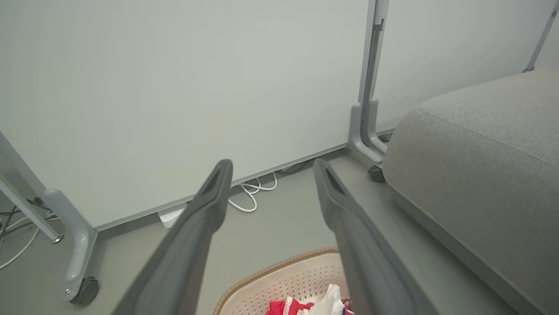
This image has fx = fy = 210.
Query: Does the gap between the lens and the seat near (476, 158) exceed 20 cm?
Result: yes
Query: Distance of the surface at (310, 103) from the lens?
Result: about 70.5 cm
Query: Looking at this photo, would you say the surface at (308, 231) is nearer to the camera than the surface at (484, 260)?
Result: no
